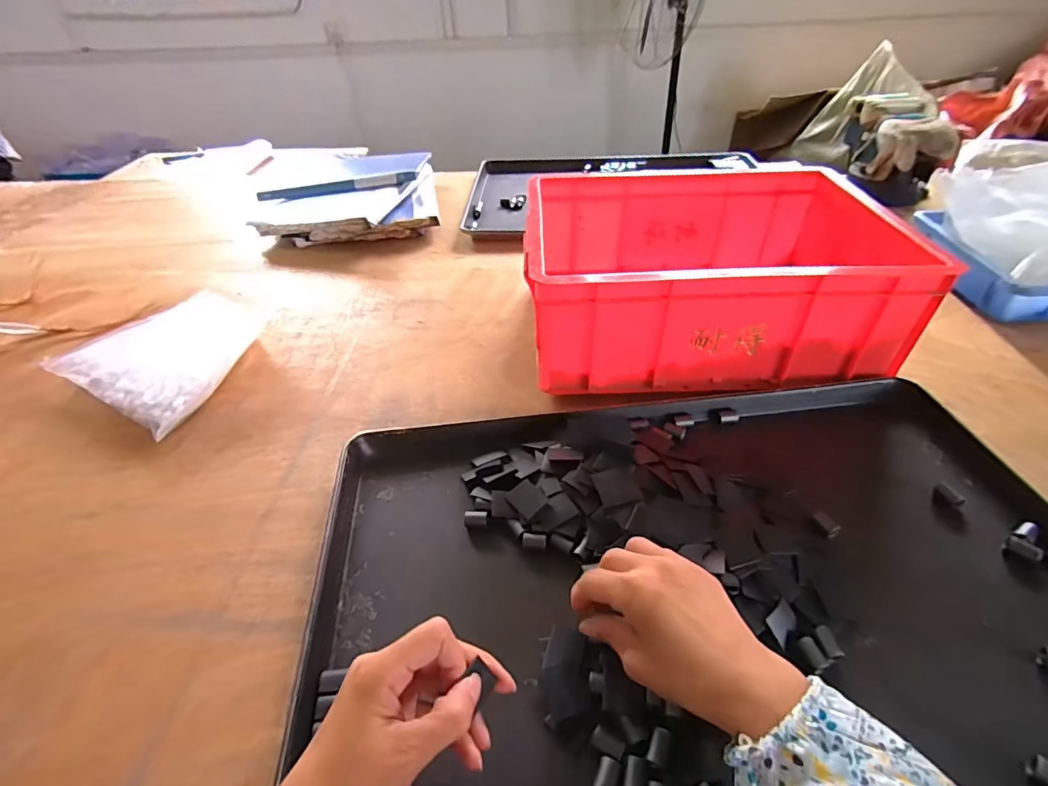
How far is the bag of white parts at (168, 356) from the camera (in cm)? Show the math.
Opposite edges: (44, 367), (267, 320)
Real span ~ 29.3 cm
Span in the image = sqrt((267 - 44)**2 + (367 - 320)**2) = 228 px
Focal length ~ 500 px
Distance from the camera = focal length * real span / span in the image = 500 * 29.3 / 228 = 64.3 cm
